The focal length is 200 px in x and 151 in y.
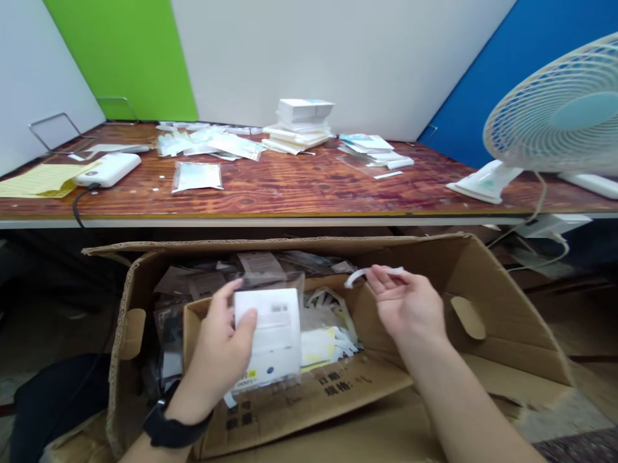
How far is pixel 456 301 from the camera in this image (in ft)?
1.44

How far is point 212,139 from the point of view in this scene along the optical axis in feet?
1.66

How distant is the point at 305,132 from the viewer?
23.60 inches

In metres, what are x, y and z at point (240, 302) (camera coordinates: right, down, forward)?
(-0.084, 0.116, 0.237)

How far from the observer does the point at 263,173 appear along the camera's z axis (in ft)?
1.57

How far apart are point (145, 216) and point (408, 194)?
0.55m

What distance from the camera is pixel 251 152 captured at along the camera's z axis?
53.0cm

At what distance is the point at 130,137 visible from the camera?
1.686 feet

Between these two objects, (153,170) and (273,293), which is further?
(153,170)

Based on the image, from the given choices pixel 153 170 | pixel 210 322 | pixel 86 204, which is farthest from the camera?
pixel 153 170

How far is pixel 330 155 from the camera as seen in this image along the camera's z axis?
0.63m

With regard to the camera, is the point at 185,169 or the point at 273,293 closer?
the point at 273,293

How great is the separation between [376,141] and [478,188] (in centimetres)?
31.4

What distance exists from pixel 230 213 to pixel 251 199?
0.06 metres

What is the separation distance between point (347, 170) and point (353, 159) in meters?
0.10

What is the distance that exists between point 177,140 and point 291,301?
0.61 m

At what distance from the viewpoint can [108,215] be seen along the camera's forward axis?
0.28m

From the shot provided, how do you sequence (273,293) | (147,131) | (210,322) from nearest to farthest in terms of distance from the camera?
(210,322)
(273,293)
(147,131)

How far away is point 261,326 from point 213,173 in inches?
16.25

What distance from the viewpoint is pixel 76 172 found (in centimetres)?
30.5

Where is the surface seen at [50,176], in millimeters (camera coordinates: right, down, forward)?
(-487, -141, 295)

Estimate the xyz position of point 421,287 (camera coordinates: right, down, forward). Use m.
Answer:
(0.136, 0.093, 0.281)
